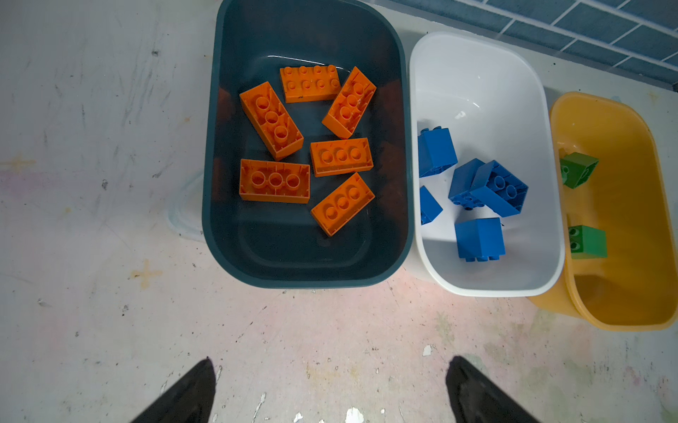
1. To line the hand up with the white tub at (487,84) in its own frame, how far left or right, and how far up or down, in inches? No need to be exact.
8 inches right, then 4 inches up
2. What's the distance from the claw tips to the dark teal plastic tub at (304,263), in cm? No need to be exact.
15 centimetres
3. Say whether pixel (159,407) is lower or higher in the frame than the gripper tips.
lower
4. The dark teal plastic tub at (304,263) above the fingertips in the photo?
yes
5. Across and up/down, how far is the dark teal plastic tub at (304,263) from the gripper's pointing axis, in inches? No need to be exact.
1 inch left, 2 inches down
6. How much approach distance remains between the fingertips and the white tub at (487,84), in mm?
263 millimetres
